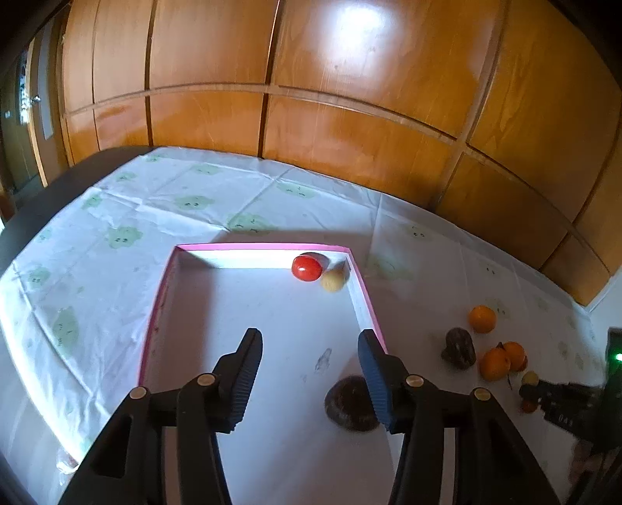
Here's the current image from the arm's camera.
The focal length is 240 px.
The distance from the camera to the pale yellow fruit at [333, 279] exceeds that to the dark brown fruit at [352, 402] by 10 centimetres.
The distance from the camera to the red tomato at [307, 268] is 23 centimetres.
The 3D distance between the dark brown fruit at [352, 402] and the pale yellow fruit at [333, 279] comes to 13 centimetres.
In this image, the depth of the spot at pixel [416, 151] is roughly 37 centimetres.
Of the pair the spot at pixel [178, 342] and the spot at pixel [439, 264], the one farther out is the spot at pixel [439, 264].
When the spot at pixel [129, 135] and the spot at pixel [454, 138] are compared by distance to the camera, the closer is the spot at pixel [454, 138].
